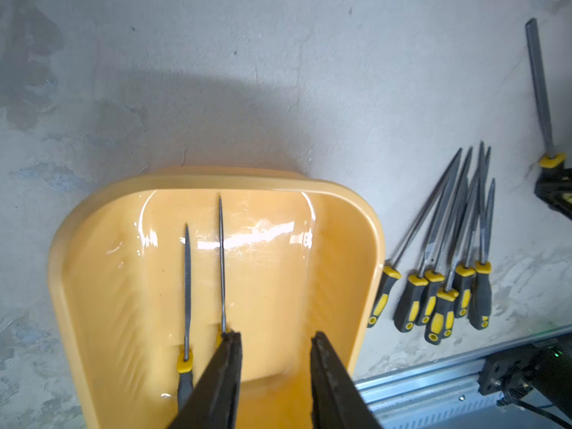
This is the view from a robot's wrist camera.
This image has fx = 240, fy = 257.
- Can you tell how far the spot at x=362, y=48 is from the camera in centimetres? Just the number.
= 15.7
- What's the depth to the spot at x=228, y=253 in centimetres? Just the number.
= 18.6
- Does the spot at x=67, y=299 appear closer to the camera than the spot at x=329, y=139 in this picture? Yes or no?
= yes
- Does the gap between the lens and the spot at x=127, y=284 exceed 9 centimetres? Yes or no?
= yes
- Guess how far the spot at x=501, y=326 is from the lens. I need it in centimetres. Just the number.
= 33.4
